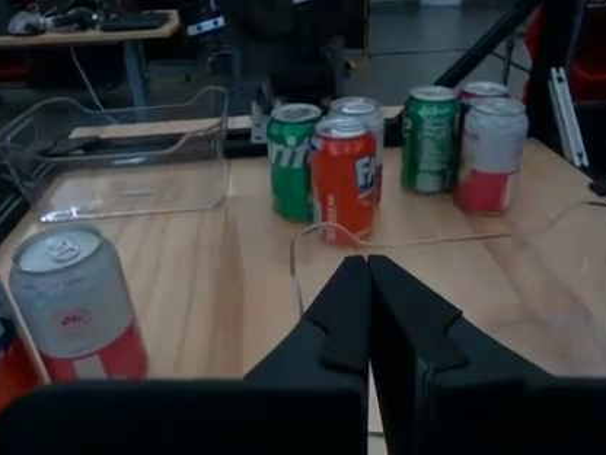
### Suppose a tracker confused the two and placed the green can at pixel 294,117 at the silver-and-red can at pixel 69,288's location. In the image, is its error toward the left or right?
left

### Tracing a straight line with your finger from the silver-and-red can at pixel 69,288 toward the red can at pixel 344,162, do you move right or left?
right

